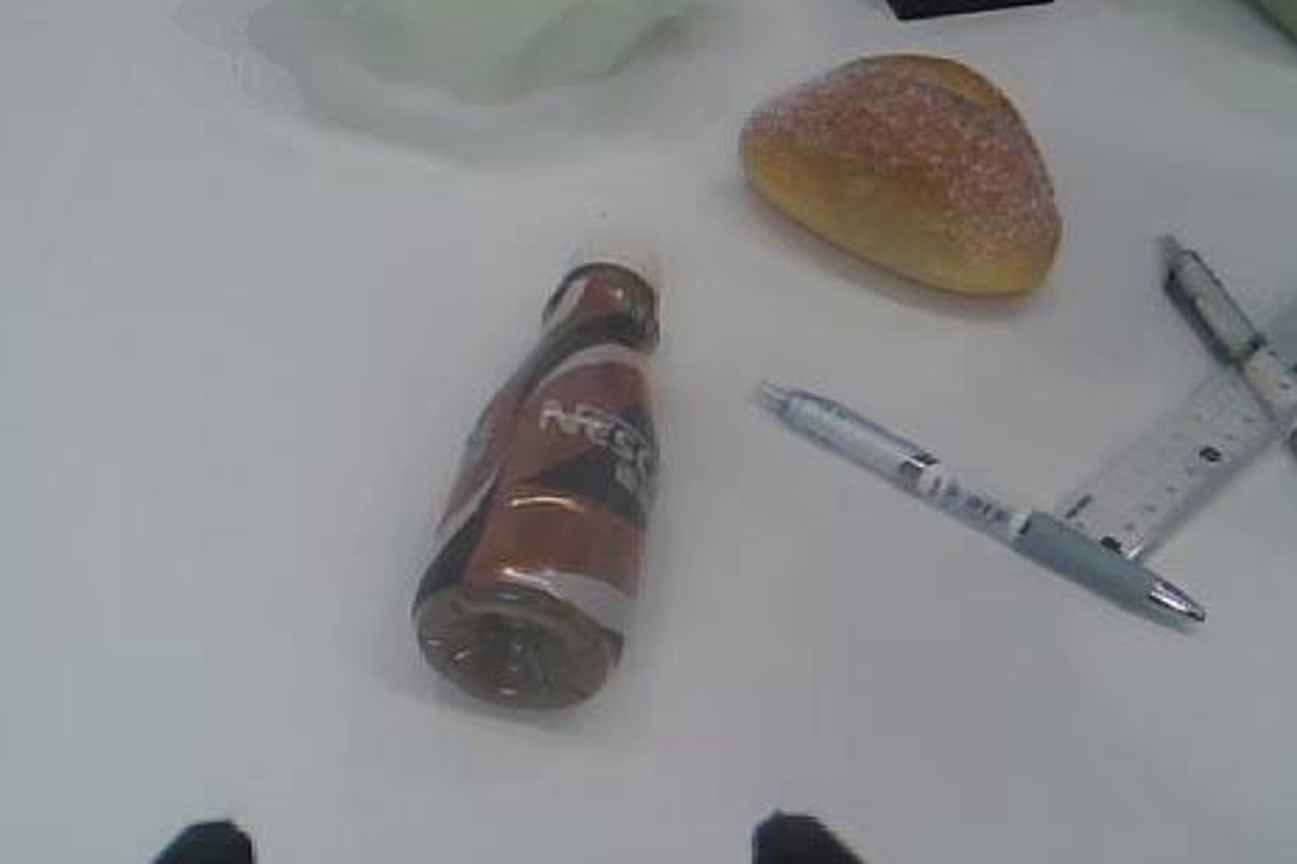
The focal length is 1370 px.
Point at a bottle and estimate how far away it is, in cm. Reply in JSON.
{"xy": [543, 504], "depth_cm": 36.4}
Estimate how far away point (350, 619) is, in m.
0.411
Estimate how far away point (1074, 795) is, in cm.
37.8
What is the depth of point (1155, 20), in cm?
59.1
